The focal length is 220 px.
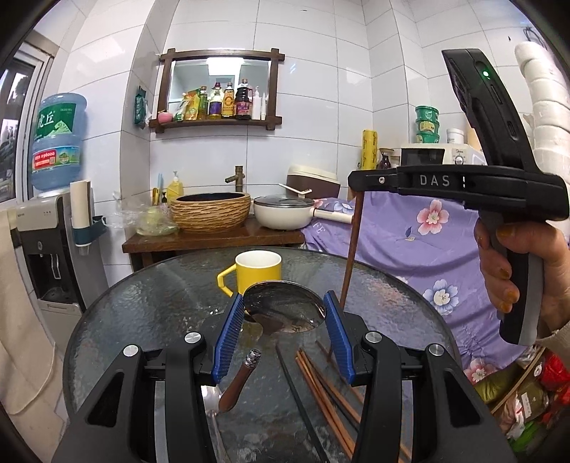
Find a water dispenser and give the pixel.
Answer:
[53,249]

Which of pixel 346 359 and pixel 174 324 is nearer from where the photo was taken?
pixel 346 359

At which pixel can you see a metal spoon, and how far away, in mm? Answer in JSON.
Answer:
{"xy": [285, 310], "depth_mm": 146}

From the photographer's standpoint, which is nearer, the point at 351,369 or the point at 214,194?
the point at 351,369

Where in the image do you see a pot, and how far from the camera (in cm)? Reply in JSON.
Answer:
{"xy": [285, 213], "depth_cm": 91.1}

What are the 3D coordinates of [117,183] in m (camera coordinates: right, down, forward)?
(-0.719, -0.241, 0.709)

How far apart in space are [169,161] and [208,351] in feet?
4.306

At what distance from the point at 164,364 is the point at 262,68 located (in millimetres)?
1517

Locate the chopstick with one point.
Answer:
[351,256]

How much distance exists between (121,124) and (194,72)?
25.21 inches

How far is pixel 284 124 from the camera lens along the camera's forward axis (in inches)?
48.13

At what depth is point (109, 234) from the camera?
2.475 feet

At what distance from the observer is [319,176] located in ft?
3.750

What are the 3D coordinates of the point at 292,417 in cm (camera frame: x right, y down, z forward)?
(0.9, 21.3, 19.9)

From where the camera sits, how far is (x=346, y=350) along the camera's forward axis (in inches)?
2.96

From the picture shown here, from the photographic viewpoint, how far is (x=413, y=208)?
0.897 metres

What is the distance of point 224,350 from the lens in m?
0.079

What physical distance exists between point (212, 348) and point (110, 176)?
3.273 feet

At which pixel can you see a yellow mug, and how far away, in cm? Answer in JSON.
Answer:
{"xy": [258, 270], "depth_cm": 36.9}

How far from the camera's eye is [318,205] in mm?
1062

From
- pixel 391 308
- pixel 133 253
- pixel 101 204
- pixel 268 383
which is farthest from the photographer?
pixel 133 253

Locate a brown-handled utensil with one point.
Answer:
(241,379)

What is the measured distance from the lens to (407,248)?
30.80 inches
